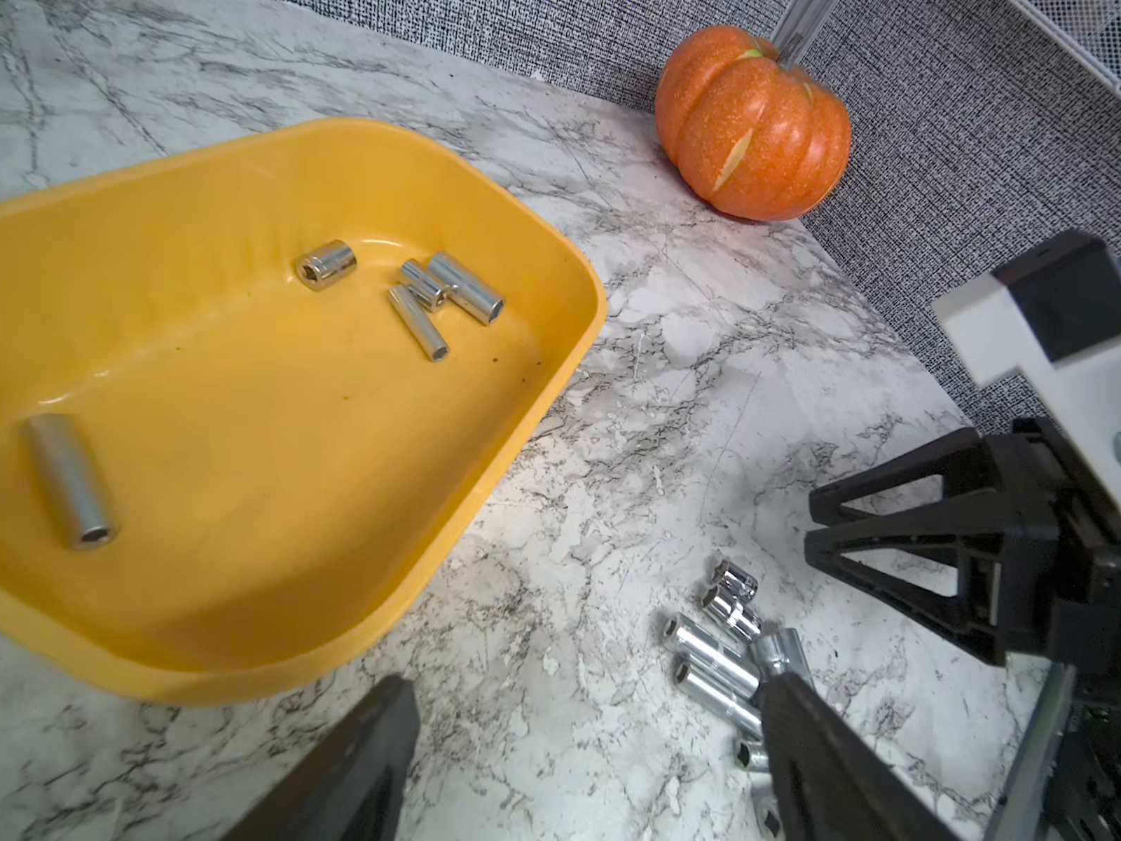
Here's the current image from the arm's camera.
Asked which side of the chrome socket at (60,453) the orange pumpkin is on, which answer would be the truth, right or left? right
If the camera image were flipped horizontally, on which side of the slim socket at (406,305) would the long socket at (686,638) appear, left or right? left
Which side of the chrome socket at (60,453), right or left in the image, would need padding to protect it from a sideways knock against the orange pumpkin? right
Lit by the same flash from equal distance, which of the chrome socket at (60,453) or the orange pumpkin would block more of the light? the orange pumpkin
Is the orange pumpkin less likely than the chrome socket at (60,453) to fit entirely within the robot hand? yes
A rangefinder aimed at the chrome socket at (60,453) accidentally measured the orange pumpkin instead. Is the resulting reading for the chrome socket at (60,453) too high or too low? too high
